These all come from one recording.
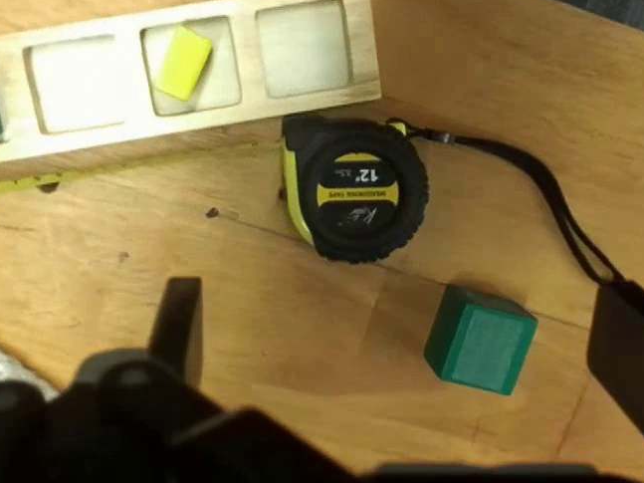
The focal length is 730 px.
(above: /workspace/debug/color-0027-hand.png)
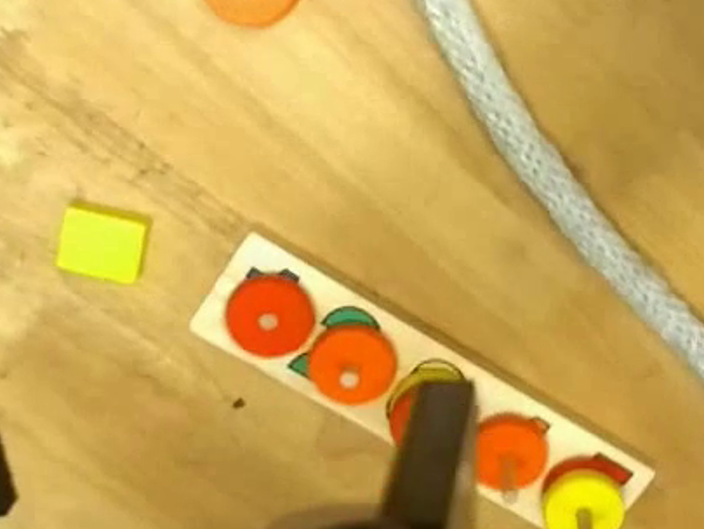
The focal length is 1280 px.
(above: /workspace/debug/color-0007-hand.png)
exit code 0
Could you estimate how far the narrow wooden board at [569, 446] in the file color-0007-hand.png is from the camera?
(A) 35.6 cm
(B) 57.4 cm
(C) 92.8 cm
B
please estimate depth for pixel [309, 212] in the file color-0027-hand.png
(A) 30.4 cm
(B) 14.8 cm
A
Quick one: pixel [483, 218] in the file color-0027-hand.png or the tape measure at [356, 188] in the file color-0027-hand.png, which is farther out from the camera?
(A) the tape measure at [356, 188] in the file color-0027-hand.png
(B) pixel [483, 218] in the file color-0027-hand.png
B
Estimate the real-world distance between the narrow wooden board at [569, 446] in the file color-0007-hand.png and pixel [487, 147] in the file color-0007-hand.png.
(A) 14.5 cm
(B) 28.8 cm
A
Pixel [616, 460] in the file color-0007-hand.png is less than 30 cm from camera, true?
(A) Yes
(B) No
B
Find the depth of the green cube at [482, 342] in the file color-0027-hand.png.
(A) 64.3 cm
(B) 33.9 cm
B
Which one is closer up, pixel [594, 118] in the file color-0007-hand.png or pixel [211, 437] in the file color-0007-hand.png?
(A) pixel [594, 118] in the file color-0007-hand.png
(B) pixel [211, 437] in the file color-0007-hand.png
A
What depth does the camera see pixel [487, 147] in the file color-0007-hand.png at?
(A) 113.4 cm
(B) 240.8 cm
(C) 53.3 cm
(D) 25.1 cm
C
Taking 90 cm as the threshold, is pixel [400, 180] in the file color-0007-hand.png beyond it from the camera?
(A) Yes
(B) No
B
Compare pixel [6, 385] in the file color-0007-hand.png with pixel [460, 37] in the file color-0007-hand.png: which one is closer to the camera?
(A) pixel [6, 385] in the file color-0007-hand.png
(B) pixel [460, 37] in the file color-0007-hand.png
B
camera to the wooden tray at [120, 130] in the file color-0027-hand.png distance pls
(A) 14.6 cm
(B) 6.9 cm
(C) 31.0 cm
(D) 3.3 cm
C
